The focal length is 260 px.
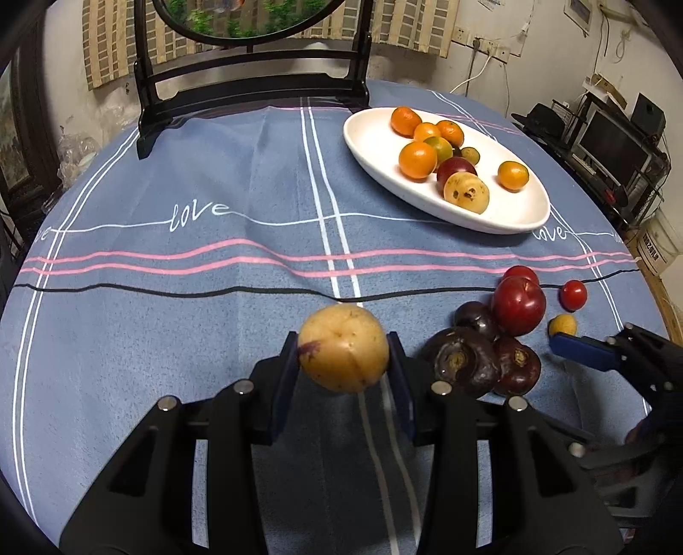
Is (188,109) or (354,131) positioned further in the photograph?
(188,109)

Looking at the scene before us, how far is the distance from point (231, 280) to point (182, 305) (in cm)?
4.0

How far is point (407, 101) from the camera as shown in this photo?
411 mm

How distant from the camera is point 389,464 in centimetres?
10.7

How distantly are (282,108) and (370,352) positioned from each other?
1.327ft

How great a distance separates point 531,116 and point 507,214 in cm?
113.6

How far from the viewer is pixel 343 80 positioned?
339 millimetres

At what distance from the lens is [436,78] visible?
0.852 metres

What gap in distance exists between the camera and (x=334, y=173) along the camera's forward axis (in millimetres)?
244

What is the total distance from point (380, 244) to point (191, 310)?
141mm

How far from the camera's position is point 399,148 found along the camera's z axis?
29.0cm

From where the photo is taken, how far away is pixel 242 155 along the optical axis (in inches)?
9.99

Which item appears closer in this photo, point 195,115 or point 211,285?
point 211,285

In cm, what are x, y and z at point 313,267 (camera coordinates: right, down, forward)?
(-1.9, -0.3, 17.9)

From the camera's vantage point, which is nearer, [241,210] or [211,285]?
[211,285]

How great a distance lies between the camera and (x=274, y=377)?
8.6cm

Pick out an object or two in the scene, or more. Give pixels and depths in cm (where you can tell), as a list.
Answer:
- blue cloth [171, 299]: 15.0 cm
- black mirror stand [252, 86]
- tan round fruit [344, 348]: 9.8 cm

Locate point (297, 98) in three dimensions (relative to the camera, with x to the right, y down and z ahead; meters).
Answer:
(-0.079, -0.308, 0.393)
